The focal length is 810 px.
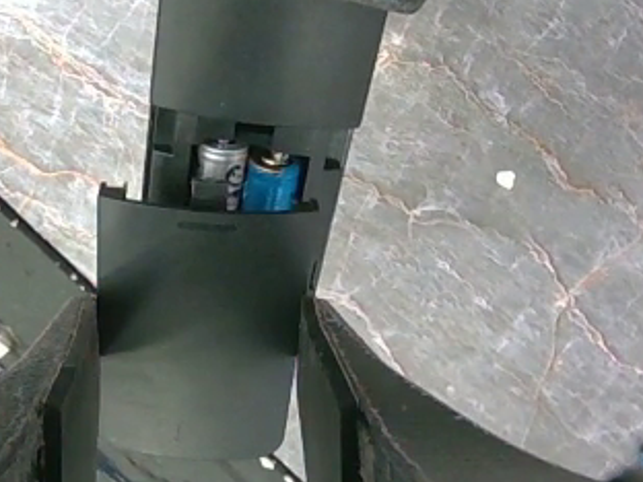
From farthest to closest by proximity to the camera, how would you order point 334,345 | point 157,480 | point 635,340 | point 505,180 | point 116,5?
point 157,480, point 635,340, point 505,180, point 116,5, point 334,345

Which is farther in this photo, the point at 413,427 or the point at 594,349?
the point at 594,349

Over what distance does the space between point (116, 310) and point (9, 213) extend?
189mm

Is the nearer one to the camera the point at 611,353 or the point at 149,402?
the point at 149,402

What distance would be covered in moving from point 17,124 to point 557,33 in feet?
0.648

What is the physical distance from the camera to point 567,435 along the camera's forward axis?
353 millimetres

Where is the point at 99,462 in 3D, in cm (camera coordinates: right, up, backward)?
(-10.0, -10.1, -35.8)

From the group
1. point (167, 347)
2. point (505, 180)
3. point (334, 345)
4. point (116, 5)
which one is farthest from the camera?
point (505, 180)

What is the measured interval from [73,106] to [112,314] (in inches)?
6.74

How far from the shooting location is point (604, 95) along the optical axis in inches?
11.60

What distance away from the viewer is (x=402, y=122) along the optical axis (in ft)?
0.975

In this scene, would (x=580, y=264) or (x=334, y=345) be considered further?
(x=580, y=264)

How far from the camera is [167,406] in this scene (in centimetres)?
15.3

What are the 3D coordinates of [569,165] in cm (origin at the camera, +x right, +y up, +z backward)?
(8.9, 2.7, -30.5)

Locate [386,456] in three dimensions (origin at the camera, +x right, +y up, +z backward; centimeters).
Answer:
(0.6, -2.1, -8.0)

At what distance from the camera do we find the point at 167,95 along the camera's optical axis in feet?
0.446

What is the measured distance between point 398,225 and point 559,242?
6.0 cm

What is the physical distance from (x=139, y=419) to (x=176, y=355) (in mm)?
18

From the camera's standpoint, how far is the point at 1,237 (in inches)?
12.28

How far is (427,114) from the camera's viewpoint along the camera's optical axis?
296 millimetres

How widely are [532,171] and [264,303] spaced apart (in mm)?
186

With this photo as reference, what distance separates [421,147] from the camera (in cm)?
30.1

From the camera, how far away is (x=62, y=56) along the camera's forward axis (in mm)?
284
